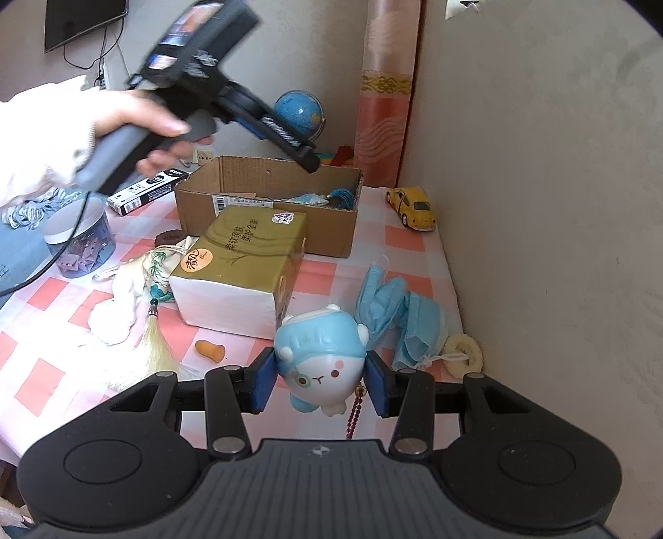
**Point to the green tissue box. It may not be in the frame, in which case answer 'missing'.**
(245, 265)

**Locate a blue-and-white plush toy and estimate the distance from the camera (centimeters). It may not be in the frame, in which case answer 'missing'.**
(321, 361), 12.1 centimeters

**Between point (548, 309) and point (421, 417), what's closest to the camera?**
Point (421, 417) is closer to the camera.

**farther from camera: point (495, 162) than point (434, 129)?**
no

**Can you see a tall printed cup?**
no

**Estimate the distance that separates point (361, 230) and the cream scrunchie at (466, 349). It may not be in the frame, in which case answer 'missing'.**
Just about 22.6 centimeters.

